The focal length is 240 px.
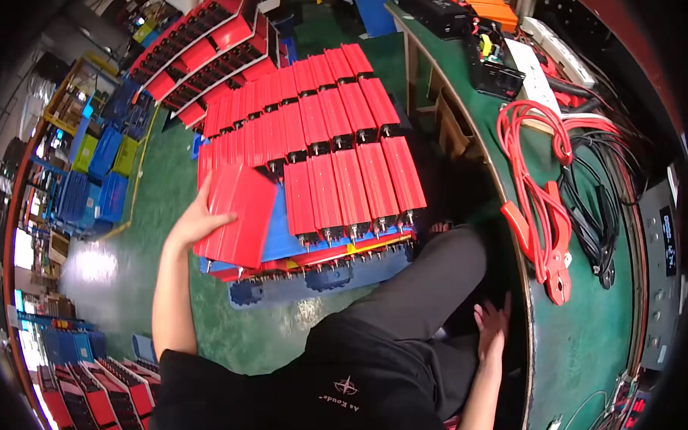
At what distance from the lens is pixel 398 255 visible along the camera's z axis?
0.95 m

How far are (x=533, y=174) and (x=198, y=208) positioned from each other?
0.61m

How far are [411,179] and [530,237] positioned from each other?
32.0cm

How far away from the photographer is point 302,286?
1129 millimetres

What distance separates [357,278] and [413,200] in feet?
1.78

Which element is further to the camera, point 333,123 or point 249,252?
point 333,123

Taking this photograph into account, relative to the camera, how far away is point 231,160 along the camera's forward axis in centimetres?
69.0

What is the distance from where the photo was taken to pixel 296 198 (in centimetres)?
60.5

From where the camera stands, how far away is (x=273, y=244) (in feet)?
2.45

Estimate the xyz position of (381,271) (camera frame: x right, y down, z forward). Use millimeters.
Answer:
(158, 231, 946)

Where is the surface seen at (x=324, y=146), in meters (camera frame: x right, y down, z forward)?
(-0.056, -0.198, 0.654)

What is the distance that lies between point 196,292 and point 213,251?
125.3cm

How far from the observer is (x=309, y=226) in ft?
1.93

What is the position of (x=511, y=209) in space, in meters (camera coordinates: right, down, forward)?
(0.274, -0.011, 0.313)

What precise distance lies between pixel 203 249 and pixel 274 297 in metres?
0.79

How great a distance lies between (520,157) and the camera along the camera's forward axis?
0.33 metres

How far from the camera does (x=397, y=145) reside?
0.58 m

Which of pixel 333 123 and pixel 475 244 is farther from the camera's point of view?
pixel 333 123

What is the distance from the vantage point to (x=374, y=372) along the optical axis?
323mm

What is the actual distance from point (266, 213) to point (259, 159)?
0.742ft
